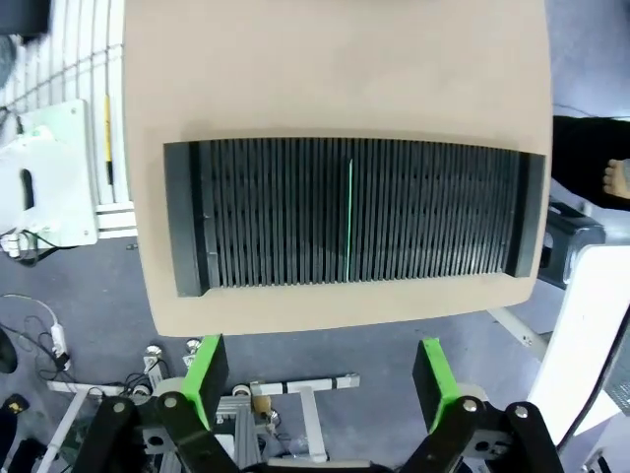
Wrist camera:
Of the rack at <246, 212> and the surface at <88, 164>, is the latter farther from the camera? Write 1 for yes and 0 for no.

1

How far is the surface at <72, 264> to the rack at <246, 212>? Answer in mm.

1345 millimeters

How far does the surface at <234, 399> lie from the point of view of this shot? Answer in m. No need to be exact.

1.45 meters

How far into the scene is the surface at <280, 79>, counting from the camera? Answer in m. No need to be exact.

0.38 meters

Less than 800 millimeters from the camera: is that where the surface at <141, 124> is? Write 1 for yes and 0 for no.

1

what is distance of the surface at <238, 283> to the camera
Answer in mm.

427 millimeters

